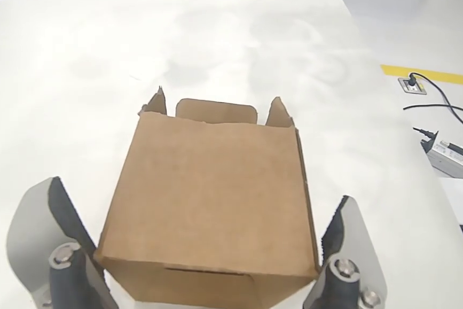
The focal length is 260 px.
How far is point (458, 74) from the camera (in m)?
1.38
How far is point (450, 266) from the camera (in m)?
0.18
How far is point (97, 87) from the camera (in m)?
0.27
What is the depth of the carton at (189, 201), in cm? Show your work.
Physical size: about 8.2 cm
Edges: (112, 199), (310, 206)
Apparent size = sqrt((310 - 112)^2 + (206 - 199)^2) = 198 px
Depth = focal length * physical size / apparent size = 260 * 8.2 / 198 = 10.8 cm
